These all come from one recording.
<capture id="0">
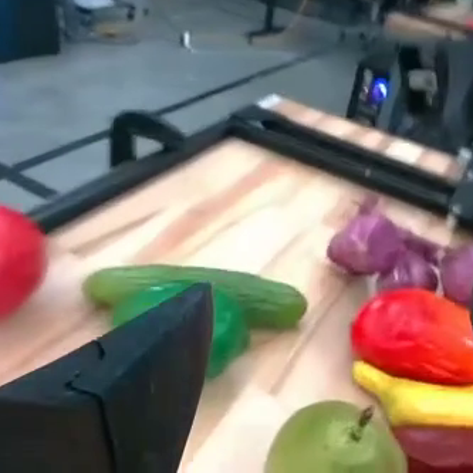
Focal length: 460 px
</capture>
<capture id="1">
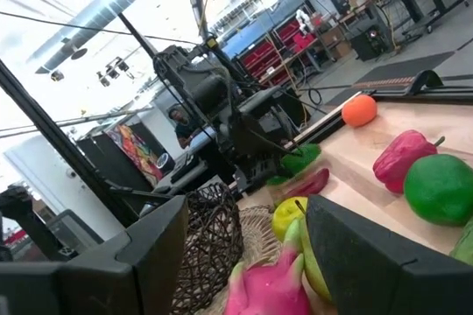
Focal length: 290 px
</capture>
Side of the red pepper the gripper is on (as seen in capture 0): left
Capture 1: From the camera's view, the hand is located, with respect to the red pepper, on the left.
